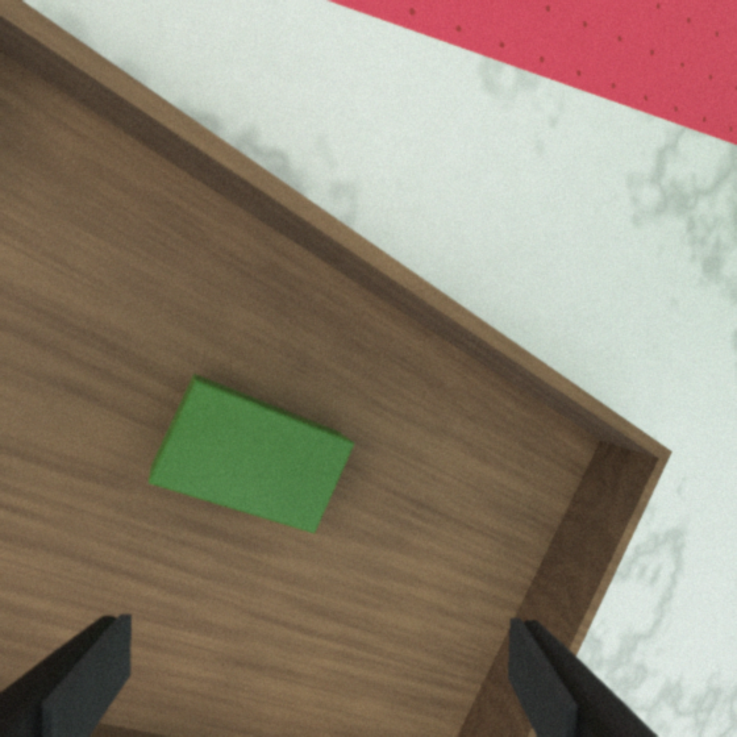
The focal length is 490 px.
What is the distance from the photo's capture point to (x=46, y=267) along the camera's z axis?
0.456ft

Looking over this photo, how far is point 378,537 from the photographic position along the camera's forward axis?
18.7cm

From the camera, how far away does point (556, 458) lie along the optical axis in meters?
0.21

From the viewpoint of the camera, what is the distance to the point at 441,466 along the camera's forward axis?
0.637ft

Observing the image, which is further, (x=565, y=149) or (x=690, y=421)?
(x=690, y=421)

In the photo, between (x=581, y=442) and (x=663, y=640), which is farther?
(x=663, y=640)

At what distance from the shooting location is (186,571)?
0.533 ft

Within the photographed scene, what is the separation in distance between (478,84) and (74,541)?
208 millimetres

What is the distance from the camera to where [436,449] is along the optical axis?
192 mm

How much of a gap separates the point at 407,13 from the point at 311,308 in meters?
0.11

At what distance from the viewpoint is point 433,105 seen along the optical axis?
17.9 cm

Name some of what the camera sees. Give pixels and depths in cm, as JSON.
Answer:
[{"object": "tray", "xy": [313, 336], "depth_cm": 16.9}, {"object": "block", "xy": [250, 456], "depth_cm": 14.9}]

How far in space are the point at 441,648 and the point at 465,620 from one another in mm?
15

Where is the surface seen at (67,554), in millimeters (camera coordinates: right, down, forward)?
(-91, 56, 149)

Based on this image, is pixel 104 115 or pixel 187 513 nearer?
pixel 104 115

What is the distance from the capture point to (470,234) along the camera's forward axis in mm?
191

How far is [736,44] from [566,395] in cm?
19.9

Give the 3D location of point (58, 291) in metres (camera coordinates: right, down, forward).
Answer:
(-0.088, -0.022, 0.141)
